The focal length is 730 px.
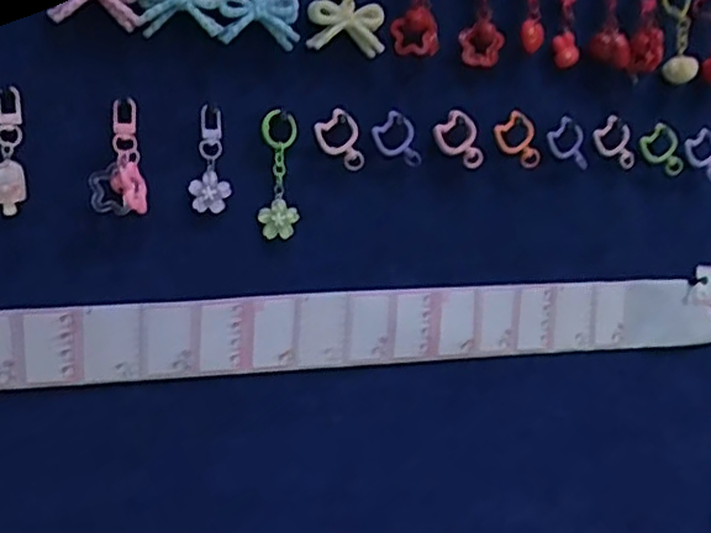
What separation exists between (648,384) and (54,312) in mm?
432

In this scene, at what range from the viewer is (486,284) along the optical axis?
0.508m

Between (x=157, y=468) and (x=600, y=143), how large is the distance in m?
0.372

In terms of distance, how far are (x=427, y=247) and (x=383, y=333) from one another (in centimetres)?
6.6

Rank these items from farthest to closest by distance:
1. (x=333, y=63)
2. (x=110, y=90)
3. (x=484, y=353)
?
(x=484, y=353), (x=333, y=63), (x=110, y=90)

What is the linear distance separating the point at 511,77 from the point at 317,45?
137 millimetres

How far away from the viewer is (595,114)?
0.516 metres

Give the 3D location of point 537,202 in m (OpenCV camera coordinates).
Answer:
(0.130, -0.045, 0.520)

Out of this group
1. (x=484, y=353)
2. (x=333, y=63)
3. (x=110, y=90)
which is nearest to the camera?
(x=110, y=90)

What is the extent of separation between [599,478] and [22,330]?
0.427 meters

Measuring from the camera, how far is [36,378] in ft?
1.367

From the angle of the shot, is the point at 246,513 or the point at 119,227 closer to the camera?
the point at 119,227

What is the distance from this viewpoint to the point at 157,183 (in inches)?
16.86

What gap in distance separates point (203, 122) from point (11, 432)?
8.27 inches

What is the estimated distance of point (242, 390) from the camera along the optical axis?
0.461 m

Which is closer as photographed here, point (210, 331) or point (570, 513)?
point (210, 331)

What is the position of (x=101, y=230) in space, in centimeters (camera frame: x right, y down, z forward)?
(-14.6, -2.1, 41.9)

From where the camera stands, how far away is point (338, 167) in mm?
465

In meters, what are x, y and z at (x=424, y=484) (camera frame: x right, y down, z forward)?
(0.048, 0.153, 0.515)

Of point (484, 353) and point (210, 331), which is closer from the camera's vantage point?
point (210, 331)

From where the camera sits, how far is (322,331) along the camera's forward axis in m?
0.472

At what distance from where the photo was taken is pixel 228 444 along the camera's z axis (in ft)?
1.512

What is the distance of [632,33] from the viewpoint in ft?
1.678
